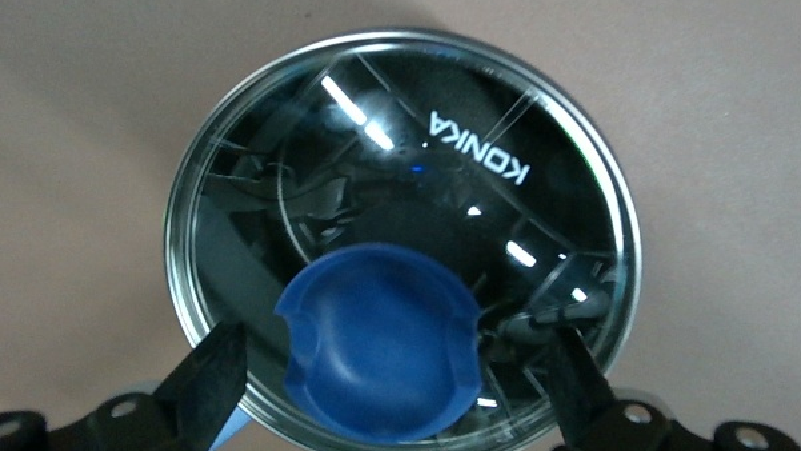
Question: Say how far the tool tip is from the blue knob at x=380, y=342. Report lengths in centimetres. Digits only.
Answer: 2.0

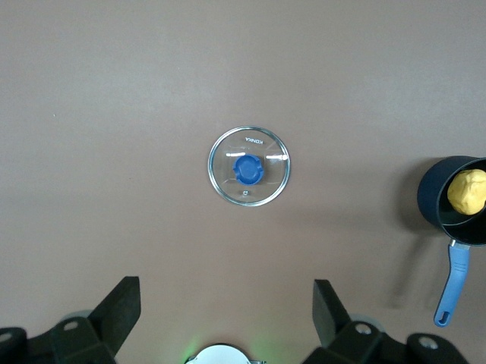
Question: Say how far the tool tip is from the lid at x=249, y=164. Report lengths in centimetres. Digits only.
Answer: 42.0

